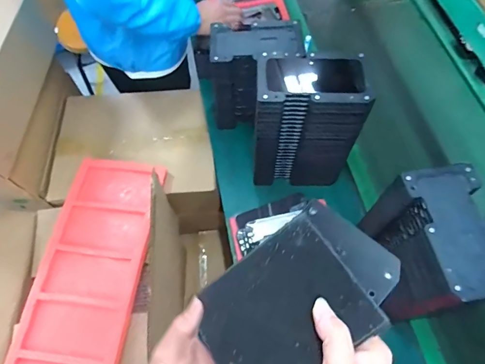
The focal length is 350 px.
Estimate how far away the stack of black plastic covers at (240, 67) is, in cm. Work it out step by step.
Edge pixels: (193, 53), (305, 53)
Real span: about 25.6 cm
Span in the image = 305 - 193 = 112 px
Distance = focal length * real span / span in the image = 350 * 25.6 / 112 = 80.0 cm
